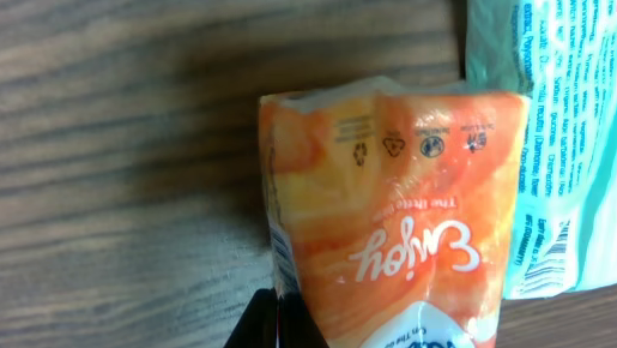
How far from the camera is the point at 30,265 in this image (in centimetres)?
10.2

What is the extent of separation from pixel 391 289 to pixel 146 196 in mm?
66

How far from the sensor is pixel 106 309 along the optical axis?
0.110 meters

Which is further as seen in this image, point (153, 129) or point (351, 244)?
point (153, 129)

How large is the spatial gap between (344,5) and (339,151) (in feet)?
0.138

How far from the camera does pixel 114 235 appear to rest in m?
0.103

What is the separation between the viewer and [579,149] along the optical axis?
3.68 inches

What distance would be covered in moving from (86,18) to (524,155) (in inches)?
4.12

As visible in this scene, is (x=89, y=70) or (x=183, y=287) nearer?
(x=89, y=70)

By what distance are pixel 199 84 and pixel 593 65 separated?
0.090m

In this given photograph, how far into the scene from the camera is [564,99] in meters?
0.090

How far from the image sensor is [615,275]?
10.7 centimetres

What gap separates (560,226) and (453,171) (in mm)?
42

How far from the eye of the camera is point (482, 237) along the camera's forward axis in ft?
0.260

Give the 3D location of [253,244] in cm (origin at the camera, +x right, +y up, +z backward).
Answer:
(-1.6, -2.0, -10.9)

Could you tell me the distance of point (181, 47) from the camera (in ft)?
0.296

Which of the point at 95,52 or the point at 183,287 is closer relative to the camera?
the point at 95,52

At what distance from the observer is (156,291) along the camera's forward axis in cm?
11.0

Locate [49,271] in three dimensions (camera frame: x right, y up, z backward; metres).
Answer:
(-0.072, -0.027, -0.104)

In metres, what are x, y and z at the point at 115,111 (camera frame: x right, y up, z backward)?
(-0.048, 0.016, -0.093)

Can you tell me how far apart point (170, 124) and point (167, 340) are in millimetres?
67
